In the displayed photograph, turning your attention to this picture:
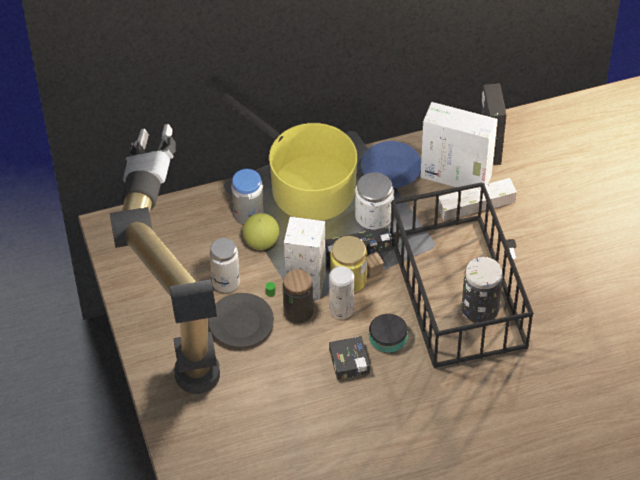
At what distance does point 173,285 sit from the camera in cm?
374.6

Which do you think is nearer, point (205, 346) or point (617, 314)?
point (205, 346)

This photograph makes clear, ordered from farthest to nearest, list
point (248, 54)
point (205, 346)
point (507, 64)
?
1. point (507, 64)
2. point (248, 54)
3. point (205, 346)

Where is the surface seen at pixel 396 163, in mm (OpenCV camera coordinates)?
(179, -179, 4479)

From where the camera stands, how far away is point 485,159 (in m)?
4.326

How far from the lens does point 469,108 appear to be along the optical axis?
5040mm

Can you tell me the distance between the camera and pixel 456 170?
14.411 feet

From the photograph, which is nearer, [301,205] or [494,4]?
[301,205]

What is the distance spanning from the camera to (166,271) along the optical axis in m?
3.777

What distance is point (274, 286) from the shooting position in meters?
4.241

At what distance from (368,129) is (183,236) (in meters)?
0.806

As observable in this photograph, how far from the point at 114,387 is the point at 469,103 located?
1211 mm

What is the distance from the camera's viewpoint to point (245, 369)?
13.596 ft

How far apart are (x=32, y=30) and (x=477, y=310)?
3.896ft

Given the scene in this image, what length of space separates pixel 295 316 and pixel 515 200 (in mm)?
608

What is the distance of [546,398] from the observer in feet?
13.427

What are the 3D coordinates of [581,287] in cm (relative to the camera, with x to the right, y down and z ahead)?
(58.4, 10.6, 426.7)
